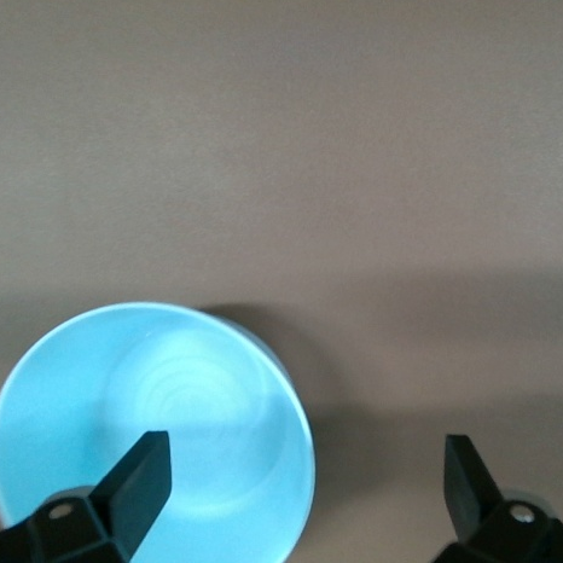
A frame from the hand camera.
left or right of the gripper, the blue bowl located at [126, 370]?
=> Left, judging by the image.
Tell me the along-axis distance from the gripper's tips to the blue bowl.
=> The blue bowl: 4.4 cm.
